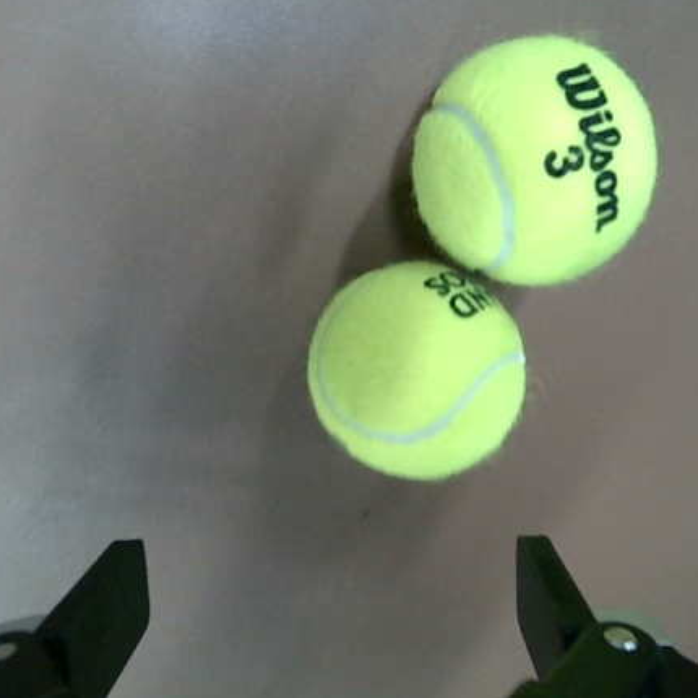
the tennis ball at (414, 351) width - 0.07 m
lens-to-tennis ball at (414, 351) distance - 0.17 m
